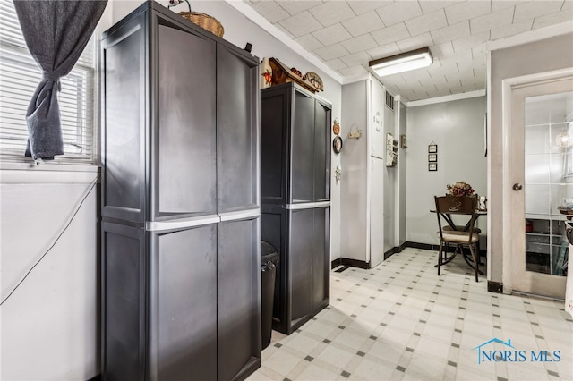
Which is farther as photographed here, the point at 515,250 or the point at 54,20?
the point at 515,250

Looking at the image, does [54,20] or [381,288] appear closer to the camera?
[54,20]

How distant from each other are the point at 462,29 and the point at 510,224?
2.39 m

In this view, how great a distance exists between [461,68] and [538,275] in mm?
3048

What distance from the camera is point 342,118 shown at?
453 centimetres

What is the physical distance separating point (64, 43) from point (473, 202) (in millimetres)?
4552

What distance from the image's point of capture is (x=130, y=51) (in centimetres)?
145

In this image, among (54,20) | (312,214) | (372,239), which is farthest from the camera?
(372,239)

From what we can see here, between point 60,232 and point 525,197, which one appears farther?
point 525,197

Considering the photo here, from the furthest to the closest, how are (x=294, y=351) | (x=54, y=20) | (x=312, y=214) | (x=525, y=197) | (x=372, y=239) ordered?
1. (x=372, y=239)
2. (x=525, y=197)
3. (x=312, y=214)
4. (x=294, y=351)
5. (x=54, y=20)

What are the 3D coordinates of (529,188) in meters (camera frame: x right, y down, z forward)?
(2.94, -0.03, 3.29)

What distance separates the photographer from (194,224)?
4.91 ft

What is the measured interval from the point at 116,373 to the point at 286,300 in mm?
1302

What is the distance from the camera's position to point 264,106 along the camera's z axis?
254cm

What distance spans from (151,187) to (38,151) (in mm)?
589

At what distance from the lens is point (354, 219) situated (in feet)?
14.4

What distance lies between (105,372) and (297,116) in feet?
7.50

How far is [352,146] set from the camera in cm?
443

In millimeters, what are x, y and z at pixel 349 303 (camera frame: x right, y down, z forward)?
(705, 1265, 3037)

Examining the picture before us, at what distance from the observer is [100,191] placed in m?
1.67

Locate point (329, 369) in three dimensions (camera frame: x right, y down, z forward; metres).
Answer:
(0.30, 1.28, 1.94)

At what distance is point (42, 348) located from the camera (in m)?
1.46

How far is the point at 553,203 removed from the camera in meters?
3.19
